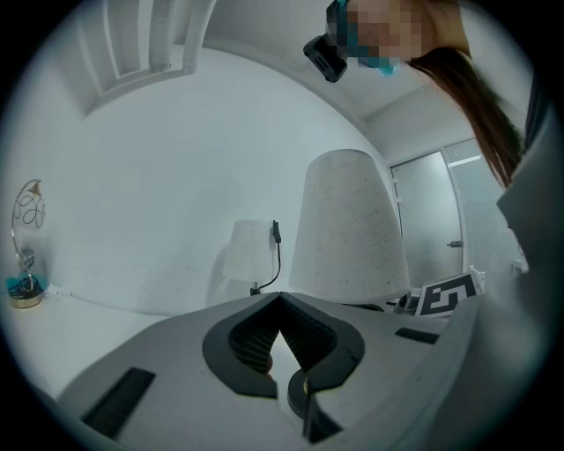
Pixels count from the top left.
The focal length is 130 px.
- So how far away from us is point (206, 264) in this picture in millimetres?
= 441
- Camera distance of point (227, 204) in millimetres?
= 505
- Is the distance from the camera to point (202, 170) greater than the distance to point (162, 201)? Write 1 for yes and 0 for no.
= 1
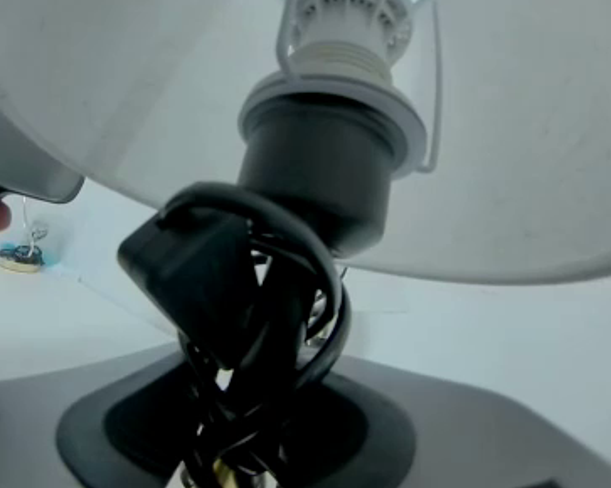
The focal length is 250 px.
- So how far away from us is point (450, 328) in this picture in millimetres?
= 450
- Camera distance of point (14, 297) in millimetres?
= 339
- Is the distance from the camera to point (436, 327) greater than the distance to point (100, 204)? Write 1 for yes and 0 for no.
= 0
